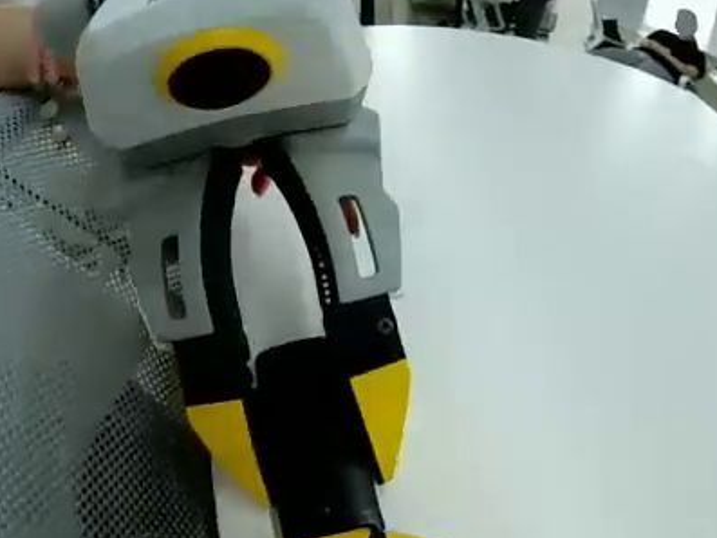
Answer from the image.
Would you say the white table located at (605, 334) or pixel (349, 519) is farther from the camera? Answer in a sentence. The white table located at (605, 334) is the more distant one.
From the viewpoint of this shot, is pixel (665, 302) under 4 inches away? No
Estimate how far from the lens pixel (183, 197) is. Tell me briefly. 4.4 inches.
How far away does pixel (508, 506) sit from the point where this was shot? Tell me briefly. About 4.8 inches.
